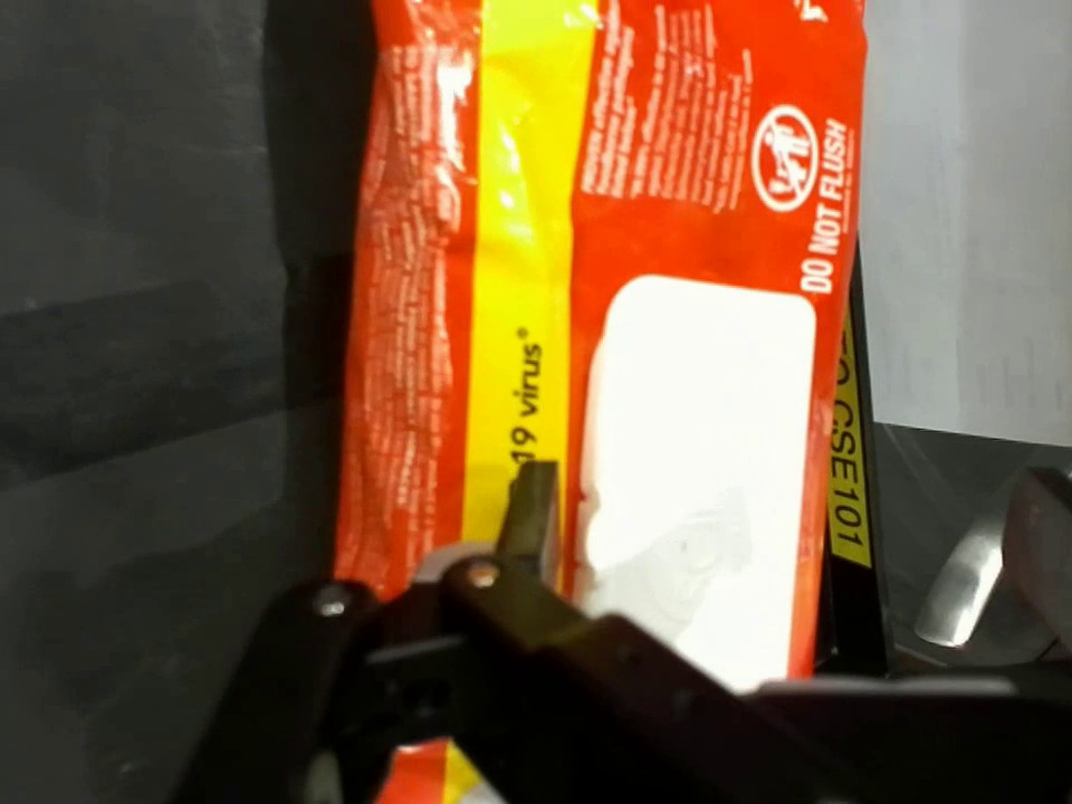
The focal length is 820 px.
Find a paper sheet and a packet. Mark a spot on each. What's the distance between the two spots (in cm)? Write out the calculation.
Paper sheet: at (1018, 141), depth ≈ 31.1 cm
Packet: at (606, 225), depth ≈ 17.0 cm
Gap across the image ≈ 16.4 cm
Depth gap = 31.1 − 17.0 = 14.1 cm
Distance = √(gap across the image² + depth gap²) = √(16.4² + 14.1²) = 21.6 cm
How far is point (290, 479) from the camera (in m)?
0.185
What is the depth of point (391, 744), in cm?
11.2
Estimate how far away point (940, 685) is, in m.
0.097
